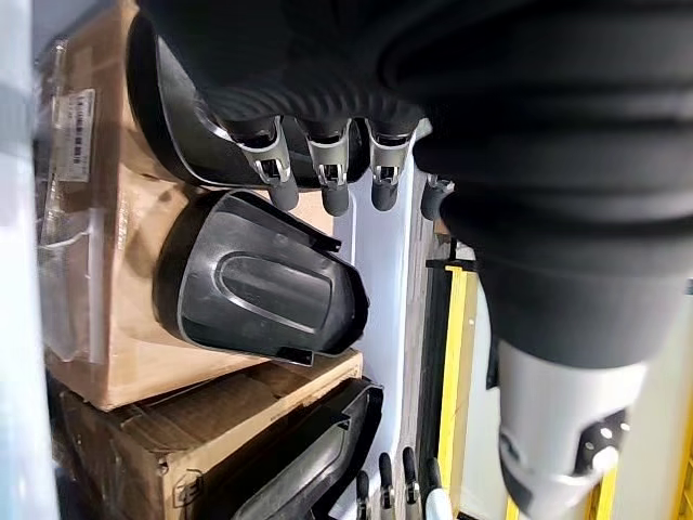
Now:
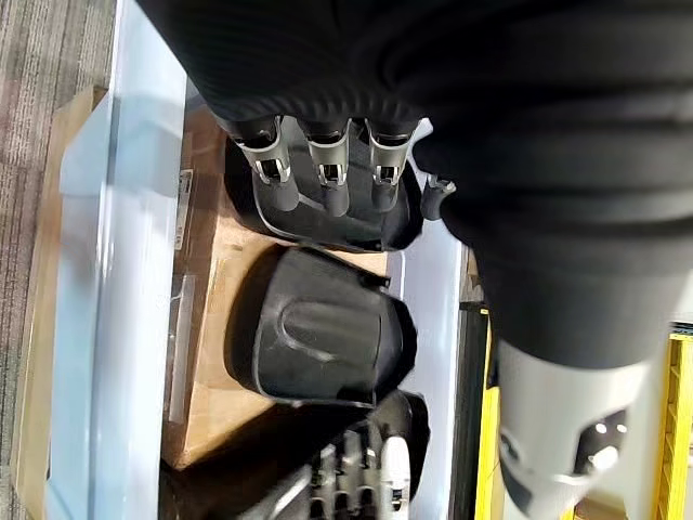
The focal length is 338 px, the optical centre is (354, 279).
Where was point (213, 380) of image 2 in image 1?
[135, 324]
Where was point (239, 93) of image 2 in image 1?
on the gripper
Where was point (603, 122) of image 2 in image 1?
on the gripper
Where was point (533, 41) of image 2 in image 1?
on the gripper
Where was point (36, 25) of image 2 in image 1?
out of view
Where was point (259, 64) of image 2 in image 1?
on the gripper
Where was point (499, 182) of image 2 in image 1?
on the gripper
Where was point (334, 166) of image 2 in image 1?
on the gripper
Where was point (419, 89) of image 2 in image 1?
on the gripper
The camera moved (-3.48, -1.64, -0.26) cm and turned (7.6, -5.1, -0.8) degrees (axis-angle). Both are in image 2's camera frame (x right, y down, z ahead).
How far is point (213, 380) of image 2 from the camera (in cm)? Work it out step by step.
Same point in image 1: (135, 324)
Lens distortion: small
Corrected for the turn = (135, 324) rotated by (-7.6, 5.1, 0.8) degrees = (170, 364)
Shift in x = 170 - 213 = -43 px
Pixels from centre = 170 - 354 = -184 px
Depth = (focal length * move right - pixels from centre * move ahead) / shift = (338 * (-3.48) - (-184) * (-0.26)) / (-43) = (-1176.24 - 47.84) / (-43) = -1224.08 / (-43) = 28.5 cm
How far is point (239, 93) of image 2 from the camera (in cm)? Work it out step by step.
Same point in image 1: it moves with the camera, so can't triangulate
Depth by eye: about 8.3 cm
